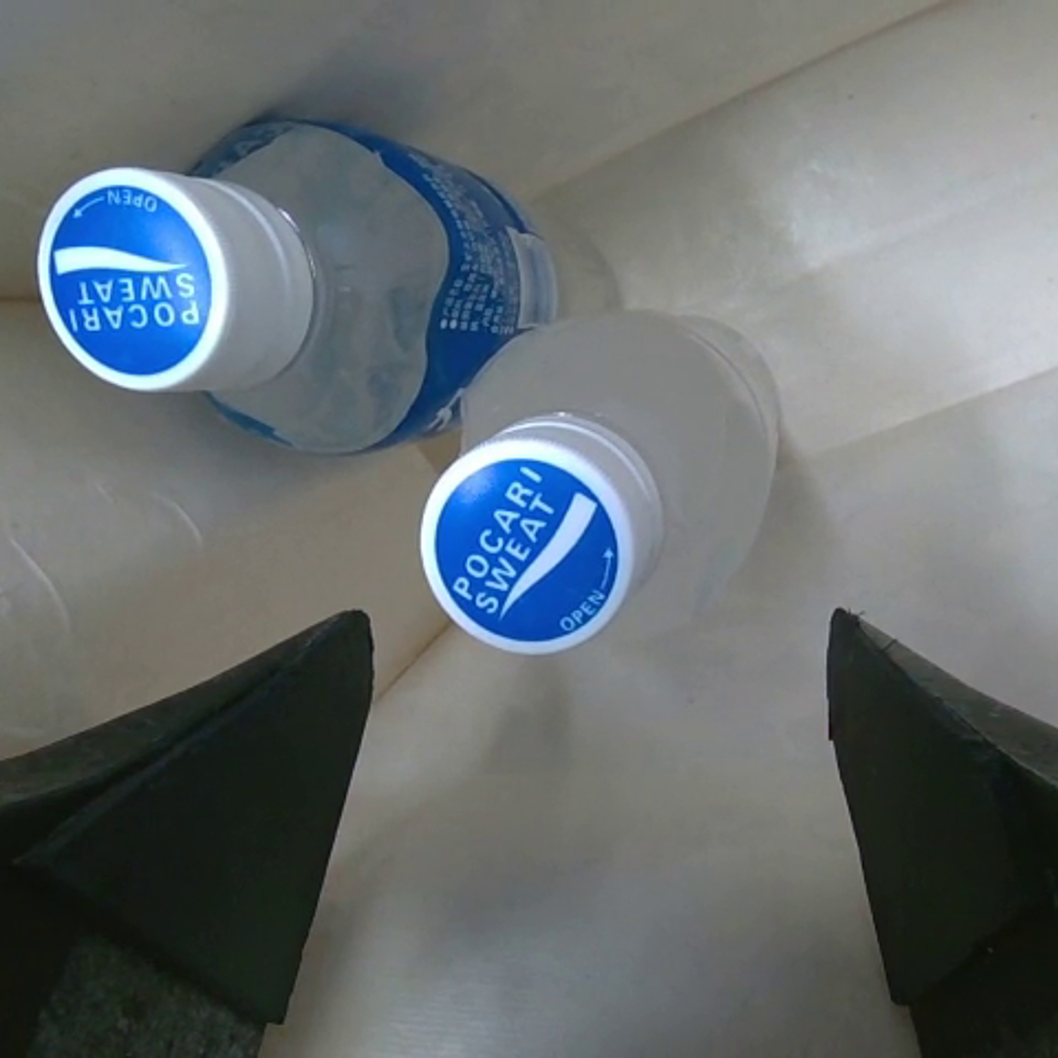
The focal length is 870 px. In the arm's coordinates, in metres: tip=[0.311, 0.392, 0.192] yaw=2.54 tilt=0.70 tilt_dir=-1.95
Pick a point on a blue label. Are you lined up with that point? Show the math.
Blue label: at (131, 281)
Where the gripper would land if it went straight down: (703, 485)
Error right in the image ≈ -0.057 m
Error up in the image ≈ 0.056 m
Image right, in the arm's axes = (cos(yaw), sin(yaw)) = (cos(2.54), sin(2.54)) = (-0.824, 0.566)
Image up, in the arm's axes = (-sin(yaw), cos(yaw)) = (-0.566, -0.824)
Move = error right × image right + error up × image up = -0.057 × (-0.824, 0.566) + 0.056 × (-0.566, -0.824) = (0.015, -0.078) m
New position = tip + move = (0.311, 0.392) + (0.015, -0.078) = (0.326, 0.314) m
Length of the move = √(0.015² + (-0.078)²) = 0.079 m
Lined up (within 0.02 m)? 0.079 ≥ 0.02, so no
